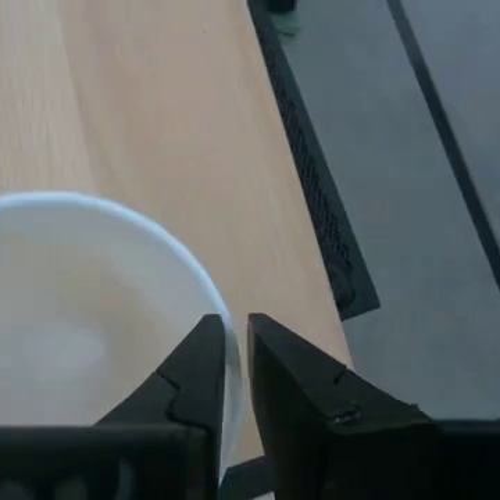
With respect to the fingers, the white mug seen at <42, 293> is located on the left.
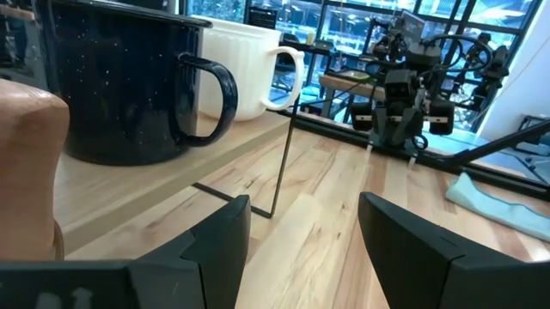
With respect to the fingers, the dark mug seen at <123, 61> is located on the left.
